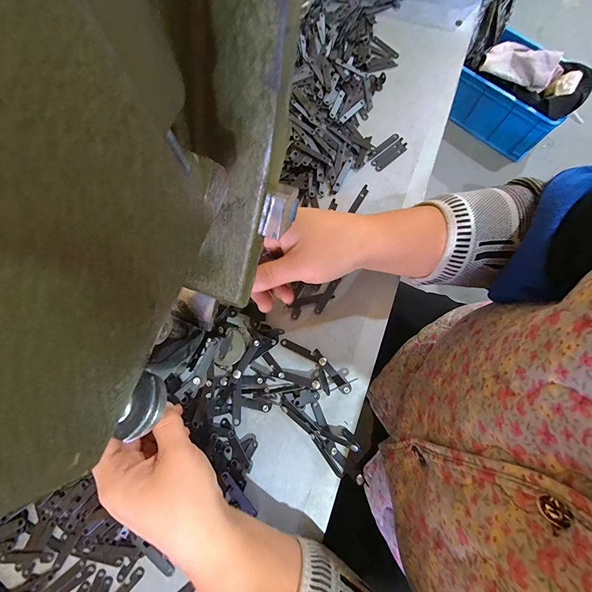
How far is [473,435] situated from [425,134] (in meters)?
0.35

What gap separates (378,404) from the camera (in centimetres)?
41.8

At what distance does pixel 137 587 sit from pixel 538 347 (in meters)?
0.39

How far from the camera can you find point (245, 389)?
0.30 metres

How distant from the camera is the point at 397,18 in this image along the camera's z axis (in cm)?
43.7

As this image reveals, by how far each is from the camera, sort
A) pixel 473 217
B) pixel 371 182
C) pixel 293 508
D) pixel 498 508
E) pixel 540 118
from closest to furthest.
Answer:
pixel 498 508
pixel 473 217
pixel 293 508
pixel 371 182
pixel 540 118

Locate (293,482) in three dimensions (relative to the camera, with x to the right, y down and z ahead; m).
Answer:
(-0.002, 0.182, 0.287)

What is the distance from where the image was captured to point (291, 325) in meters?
0.33

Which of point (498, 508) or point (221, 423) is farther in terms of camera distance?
point (221, 423)

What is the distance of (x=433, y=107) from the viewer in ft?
1.28

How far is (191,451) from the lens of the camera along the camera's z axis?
0.22 metres

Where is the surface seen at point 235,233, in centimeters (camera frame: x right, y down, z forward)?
(-2.8, -2.8, 13.5)

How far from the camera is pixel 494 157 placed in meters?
1.29

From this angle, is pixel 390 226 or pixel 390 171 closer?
pixel 390 226

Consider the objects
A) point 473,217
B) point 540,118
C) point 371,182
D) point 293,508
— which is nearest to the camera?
point 473,217

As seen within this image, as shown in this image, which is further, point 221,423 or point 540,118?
point 540,118

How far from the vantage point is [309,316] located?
0.33 m

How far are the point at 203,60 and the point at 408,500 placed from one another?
34.3 centimetres

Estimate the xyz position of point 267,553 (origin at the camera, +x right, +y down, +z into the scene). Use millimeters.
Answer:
(-21, 192, 220)

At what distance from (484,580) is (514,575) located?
0.02 metres

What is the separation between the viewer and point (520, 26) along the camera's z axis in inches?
67.08

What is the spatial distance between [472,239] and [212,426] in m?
0.30

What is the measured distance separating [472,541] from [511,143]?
4.992 ft
